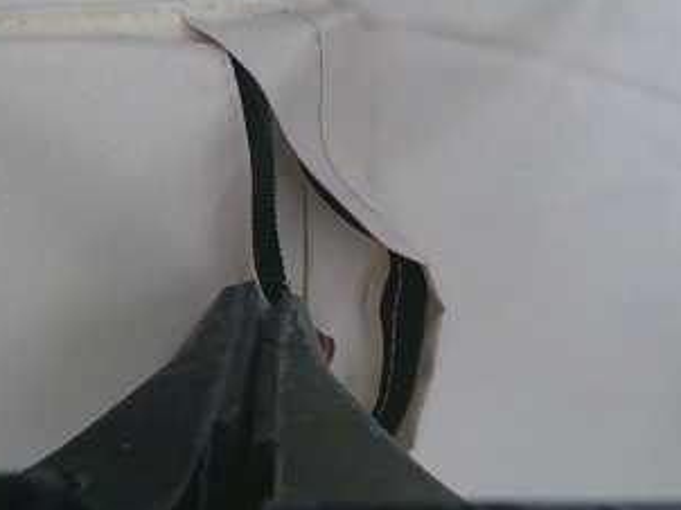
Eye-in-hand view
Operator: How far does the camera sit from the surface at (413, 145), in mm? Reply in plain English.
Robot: The surface at (413, 145) is at a depth of 228 mm.
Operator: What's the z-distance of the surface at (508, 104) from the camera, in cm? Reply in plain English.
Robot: The surface at (508, 104) lies at roughly 22.8 cm from the camera.
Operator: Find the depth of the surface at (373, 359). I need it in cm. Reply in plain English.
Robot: From the lens, the surface at (373, 359) is about 24.6 cm away.
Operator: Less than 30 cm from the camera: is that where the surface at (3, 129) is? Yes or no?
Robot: yes
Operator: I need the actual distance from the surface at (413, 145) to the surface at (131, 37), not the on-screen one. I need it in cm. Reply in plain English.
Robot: Measured in 3D, the distance from the surface at (413, 145) to the surface at (131, 37) is 7.6 cm.
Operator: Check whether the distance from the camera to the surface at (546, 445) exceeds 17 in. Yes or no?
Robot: no
